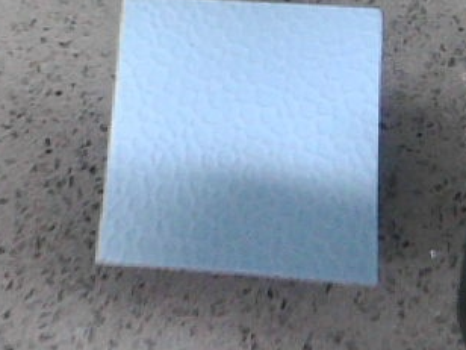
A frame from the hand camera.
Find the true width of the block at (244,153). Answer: 59 millimetres
